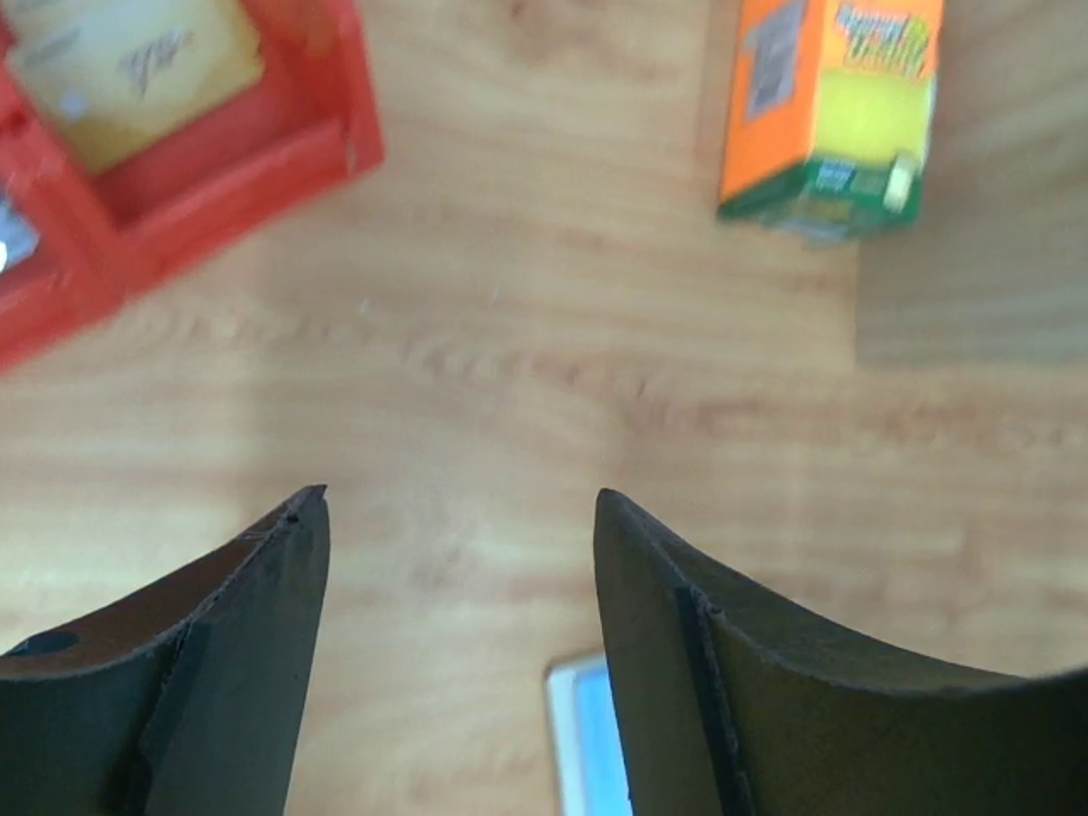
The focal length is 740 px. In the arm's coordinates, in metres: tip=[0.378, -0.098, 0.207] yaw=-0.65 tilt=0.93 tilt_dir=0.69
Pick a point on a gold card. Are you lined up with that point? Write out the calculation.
Gold card: pixel (150, 60)
Spot straight below the gripper: (332, 454)
Gap right in the image: about -0.079 m
Gap up in the image: about 0.163 m
Image right, in the arm's axes = (cos(yaw), sin(yaw)) = (cos(-0.65), sin(-0.65)) = (0.796, -0.605)
Image up, in the arm's axes = (-sin(yaw), cos(yaw)) = (0.605, 0.796)
Move = gap right * image right + gap up * image up = -0.079 * (0.796, -0.605) + 0.163 * (0.605, 0.796) = (0.036, 0.178) m
New position = tip + move = (0.378, -0.098) + (0.036, 0.178) = (0.414, 0.080) m
Distance to move = sqrt(0.036^2 + 0.178^2) = 0.182 m
Lined up (within 0.02 m)? 0.182 >= 0.02, so no
